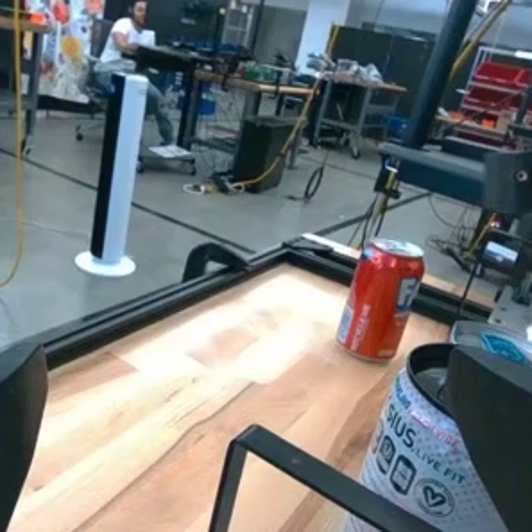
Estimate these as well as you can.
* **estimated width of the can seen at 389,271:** 6.3 cm.
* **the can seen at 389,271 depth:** 58.4 cm.
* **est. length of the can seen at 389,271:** 12.9 cm.
